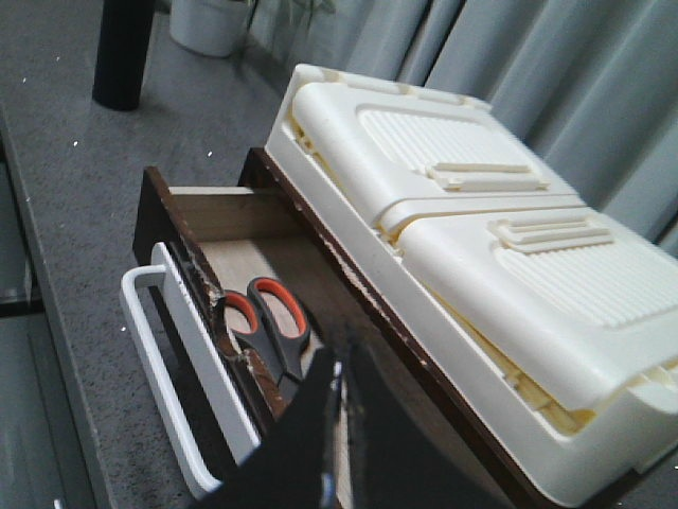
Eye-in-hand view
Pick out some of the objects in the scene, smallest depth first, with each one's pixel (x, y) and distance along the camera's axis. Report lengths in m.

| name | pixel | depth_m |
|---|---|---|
| white plastic container | [555, 321] | 0.252 |
| scissors | [281, 353] | 0.354 |
| brown drawer box | [218, 239] | 0.434 |
| black cylinder | [125, 31] | 0.720 |
| white pot | [212, 28] | 1.051 |

